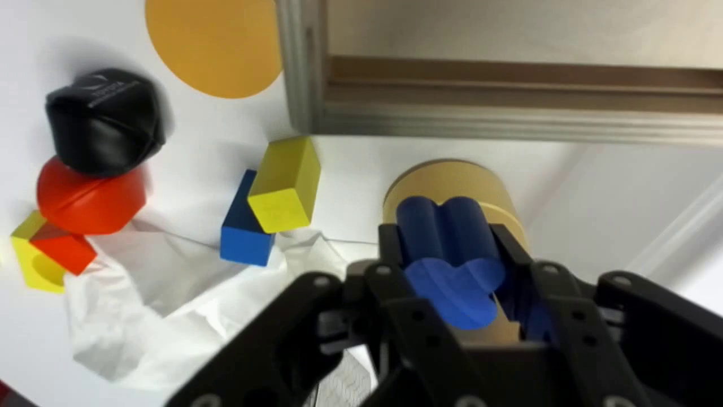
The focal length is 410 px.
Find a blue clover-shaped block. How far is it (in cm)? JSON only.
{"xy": [455, 267], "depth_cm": 13.7}
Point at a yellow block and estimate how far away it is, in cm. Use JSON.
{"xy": [282, 195], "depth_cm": 22.1}
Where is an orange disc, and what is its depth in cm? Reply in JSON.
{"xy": [214, 35], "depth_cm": 21.0}
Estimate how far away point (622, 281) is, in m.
0.118
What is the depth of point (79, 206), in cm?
24.2
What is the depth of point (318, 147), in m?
0.274
